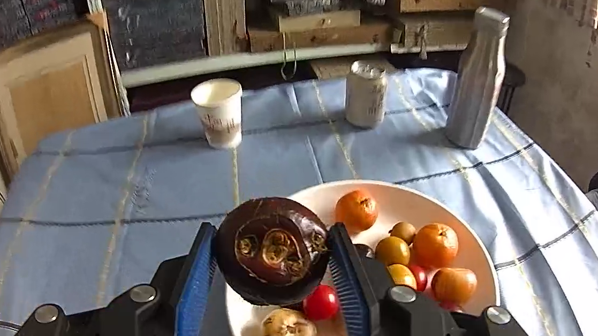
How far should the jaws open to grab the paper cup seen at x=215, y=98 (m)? 0.060 m
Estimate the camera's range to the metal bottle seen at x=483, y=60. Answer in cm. 37.6 cm
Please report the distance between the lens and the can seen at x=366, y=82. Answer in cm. 46.2 cm
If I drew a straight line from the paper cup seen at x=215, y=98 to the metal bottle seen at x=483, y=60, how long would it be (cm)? 38.8 cm
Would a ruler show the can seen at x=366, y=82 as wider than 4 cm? yep
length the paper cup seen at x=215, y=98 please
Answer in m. 0.104 m
